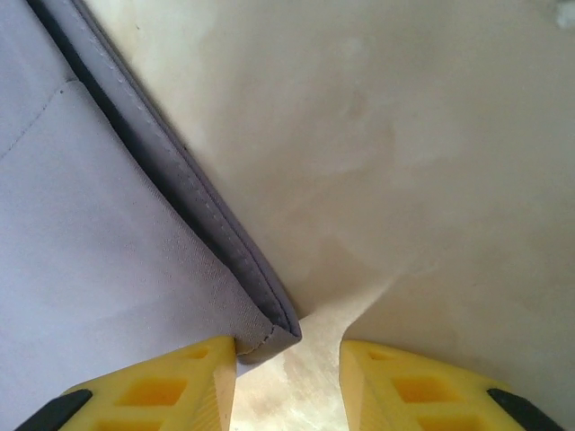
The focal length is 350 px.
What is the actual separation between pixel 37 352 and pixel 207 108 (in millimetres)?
163

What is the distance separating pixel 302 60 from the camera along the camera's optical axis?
0.069 m

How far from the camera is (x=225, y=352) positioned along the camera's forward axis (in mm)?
81

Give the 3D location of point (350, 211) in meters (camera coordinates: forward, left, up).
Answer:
(0.076, -0.014, 0.002)

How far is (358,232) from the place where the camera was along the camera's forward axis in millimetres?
77

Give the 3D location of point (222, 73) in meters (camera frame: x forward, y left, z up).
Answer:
(0.078, 0.014, 0.032)

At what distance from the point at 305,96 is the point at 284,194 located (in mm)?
22

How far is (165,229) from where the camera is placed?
0.096m

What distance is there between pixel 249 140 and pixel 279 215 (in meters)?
0.019

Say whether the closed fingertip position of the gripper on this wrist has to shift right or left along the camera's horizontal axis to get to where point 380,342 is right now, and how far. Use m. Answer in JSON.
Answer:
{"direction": "right", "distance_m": 0.022}

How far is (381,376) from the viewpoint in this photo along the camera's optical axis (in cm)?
6.9

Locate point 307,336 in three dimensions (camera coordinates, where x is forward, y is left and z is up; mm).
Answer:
(94, -5, -31)

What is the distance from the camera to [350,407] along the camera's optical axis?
83 millimetres

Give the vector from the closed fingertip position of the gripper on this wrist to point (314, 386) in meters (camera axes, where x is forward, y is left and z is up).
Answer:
(0.006, -0.007, -0.012)

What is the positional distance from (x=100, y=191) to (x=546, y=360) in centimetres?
11.8

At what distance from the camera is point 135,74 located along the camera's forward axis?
8.9 centimetres

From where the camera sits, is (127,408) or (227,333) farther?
(227,333)

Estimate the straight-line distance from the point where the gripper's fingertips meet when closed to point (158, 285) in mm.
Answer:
45

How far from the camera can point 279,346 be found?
94mm

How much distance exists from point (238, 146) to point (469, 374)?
0.069m

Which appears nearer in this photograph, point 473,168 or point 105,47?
point 473,168

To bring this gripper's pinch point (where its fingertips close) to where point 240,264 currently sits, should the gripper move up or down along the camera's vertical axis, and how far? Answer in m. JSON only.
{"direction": "up", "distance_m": 0.024}

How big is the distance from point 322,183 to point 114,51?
6.4 centimetres

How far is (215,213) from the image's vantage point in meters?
0.091

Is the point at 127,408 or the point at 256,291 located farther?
the point at 256,291
